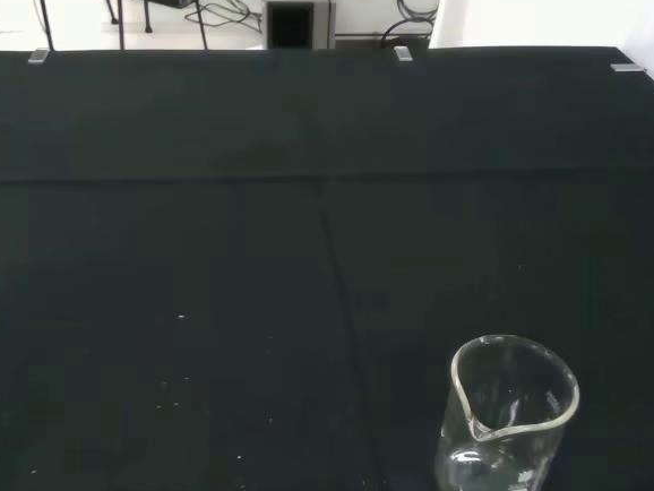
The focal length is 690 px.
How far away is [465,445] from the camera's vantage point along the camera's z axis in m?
0.39

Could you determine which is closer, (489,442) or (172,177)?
(489,442)

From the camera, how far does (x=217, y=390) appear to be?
0.49 metres

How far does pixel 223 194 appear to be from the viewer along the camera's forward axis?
68.9 cm

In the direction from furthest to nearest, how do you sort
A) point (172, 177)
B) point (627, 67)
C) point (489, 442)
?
1. point (627, 67)
2. point (172, 177)
3. point (489, 442)

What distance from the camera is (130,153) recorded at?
0.74 metres

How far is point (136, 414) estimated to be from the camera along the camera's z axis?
1.547 feet

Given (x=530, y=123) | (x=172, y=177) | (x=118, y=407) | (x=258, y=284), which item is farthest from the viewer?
(x=530, y=123)

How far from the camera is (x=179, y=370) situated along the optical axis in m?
0.51

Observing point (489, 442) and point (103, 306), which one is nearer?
point (489, 442)

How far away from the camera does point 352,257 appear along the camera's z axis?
0.62 m

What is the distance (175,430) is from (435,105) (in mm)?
557

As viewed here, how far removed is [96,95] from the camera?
0.84 m

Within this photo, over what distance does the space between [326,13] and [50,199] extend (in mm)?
1638

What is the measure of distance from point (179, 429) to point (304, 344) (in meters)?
0.12

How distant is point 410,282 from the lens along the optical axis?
1.959ft

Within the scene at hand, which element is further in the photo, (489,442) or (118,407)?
(118,407)

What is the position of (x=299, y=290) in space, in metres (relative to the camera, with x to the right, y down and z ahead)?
(-0.023, 0.038, 0.581)

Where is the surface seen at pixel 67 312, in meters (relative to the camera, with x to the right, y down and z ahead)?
(-0.204, 0.053, 0.546)

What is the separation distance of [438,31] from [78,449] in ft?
5.10

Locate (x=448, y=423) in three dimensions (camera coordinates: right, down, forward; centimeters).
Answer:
(7.1, 10.4, 40.6)

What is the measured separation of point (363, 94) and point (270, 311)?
417 millimetres

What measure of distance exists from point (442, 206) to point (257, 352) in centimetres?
26.7
